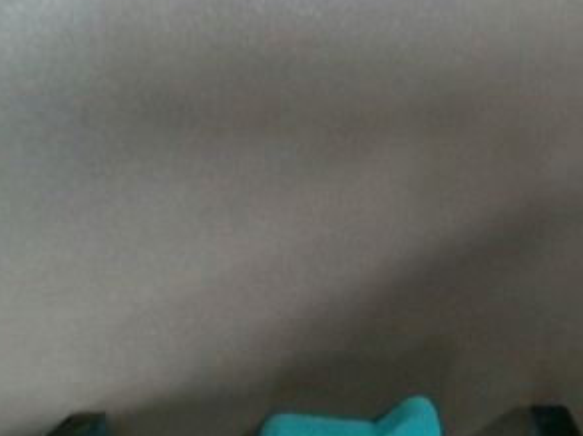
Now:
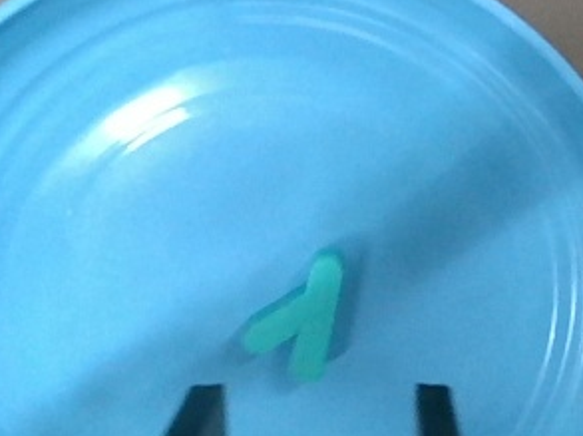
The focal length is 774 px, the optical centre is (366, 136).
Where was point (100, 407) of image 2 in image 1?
out of view
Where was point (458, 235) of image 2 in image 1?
out of view
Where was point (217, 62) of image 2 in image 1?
out of view
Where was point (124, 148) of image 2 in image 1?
out of view
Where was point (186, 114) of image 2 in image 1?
out of view
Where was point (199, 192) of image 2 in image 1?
out of view
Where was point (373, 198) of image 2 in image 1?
out of view
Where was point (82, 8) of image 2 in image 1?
out of view
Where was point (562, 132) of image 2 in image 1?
out of view
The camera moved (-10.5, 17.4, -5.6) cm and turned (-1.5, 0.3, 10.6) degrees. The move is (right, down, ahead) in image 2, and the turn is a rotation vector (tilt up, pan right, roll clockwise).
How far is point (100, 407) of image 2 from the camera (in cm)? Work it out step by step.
Match in image 1: out of view, so can't triangulate
Estimated depth ~ 20.0 cm
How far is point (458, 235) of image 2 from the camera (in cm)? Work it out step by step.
Match in image 1: out of view, so can't triangulate
Estimated depth ~ 20.5 cm
